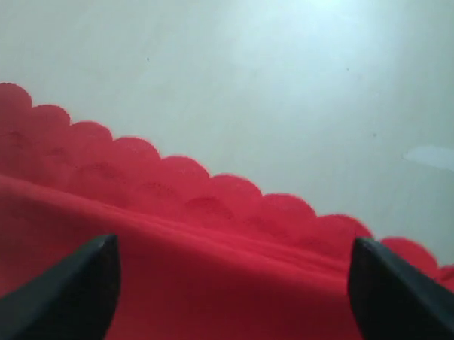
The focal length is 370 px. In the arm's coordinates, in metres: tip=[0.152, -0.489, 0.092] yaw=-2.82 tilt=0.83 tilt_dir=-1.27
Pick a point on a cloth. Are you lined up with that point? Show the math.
Cloth: pixel (220, 302)
Going straight down, the gripper lands at: (232, 302)
Error right in the image ≈ -0.007 m
Error up in the image ≈ 0.000 m
Image right, in the arm's axes = (cos(yaw), sin(yaw)) = (cos(-2.82), sin(-2.82)) = (-0.949, -0.316)
Image up, in the arm's axes = (-sin(yaw), cos(yaw)) = (0.316, -0.949)
Move = error right · image right + error up · image up = -0.007 · (-0.949, -0.316) + 0.000 · (0.316, -0.949) = (0.007, 0.002) m
New position = tip + move = (0.152, -0.489) + (0.007, 0.002) = (0.159, -0.487) m
Distance to move = √(0.007² + 0.002²) = 0.007 m
Lined up (within 0.02 m)? 0.007 < 0.02, so yes
